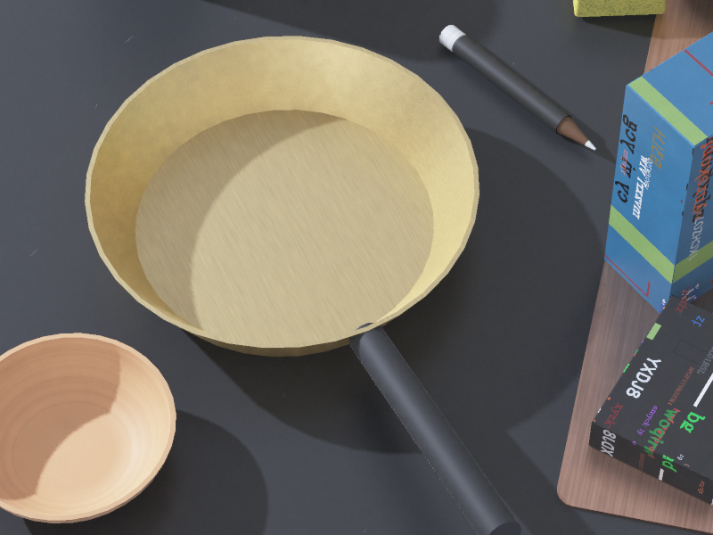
the pan near (295, 215) camera depth	1.5 m
camera-to-spot at pixel (268, 276) distance	1.5 m
distance from the bowl near (79, 427) to the pan near (295, 215)	0.2 m
